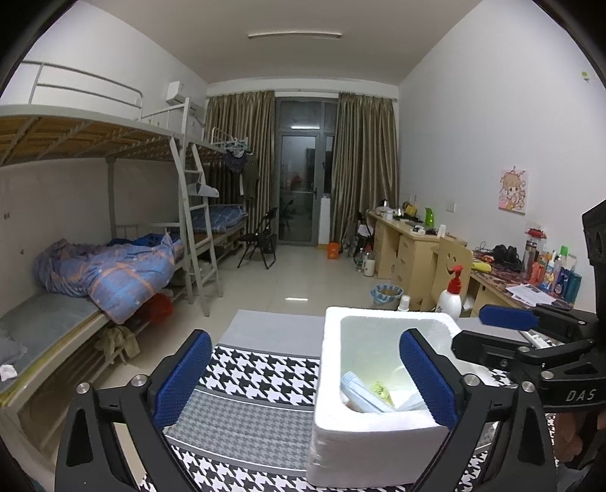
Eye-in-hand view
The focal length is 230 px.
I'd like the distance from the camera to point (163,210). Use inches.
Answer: ~105.1in
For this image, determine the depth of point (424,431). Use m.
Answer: ~0.125m
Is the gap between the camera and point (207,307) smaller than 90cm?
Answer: no
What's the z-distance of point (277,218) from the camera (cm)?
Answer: ~397.4cm
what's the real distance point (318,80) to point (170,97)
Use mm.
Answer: ~2404mm
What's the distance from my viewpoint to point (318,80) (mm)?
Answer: ~3072mm
